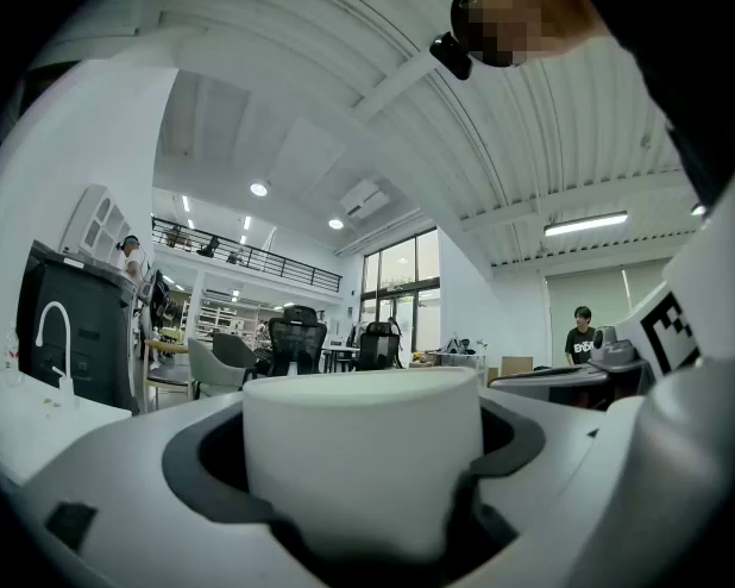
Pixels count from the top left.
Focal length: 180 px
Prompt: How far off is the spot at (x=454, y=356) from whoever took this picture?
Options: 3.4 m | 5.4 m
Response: 3.4 m

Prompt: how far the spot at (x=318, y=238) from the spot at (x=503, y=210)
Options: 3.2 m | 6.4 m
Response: 6.4 m

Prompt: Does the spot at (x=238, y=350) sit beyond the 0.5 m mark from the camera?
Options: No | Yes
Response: Yes

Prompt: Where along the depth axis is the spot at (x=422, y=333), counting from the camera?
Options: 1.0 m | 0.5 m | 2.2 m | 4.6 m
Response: 4.6 m

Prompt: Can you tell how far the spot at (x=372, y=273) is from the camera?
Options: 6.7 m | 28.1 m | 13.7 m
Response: 6.7 m

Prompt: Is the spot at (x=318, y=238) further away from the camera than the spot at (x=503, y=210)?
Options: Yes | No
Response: Yes

